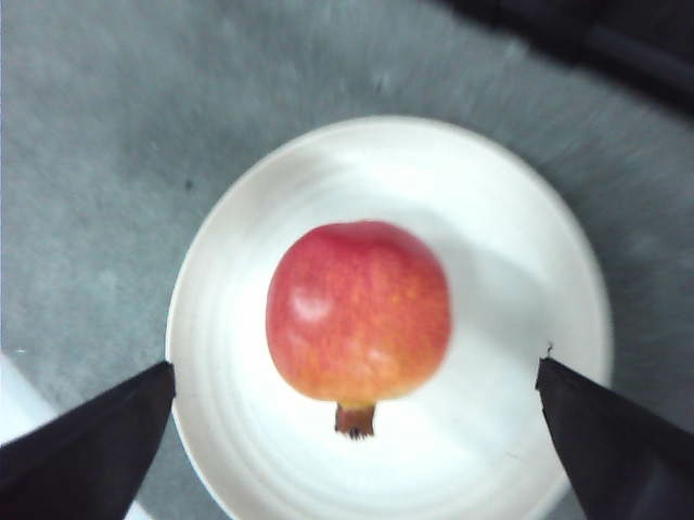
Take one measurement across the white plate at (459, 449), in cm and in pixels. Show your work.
True size ≈ 20.1 cm
Edges: (169, 318), (608, 318)
Size in the image = 608 − 169 = 439 px
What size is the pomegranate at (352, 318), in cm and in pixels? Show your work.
True size ≈ 8.3 cm
Edges: (288, 383), (425, 246)
Size in the image = √((425 − 288)² + (383 − 246)²) = 194 px
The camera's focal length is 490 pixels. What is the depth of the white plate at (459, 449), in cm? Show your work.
Distance from the camera = focal length × true size / size in the image = 490 × 20.1 / 439 = 22.4 cm
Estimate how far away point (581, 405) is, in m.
0.10
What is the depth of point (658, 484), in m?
0.08
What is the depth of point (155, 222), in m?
0.29
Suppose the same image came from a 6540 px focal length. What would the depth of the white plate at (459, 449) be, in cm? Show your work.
Distance from the camera = focal length × true size / size in the image = 6540 × 20.1 / 439 = 299.4 cm
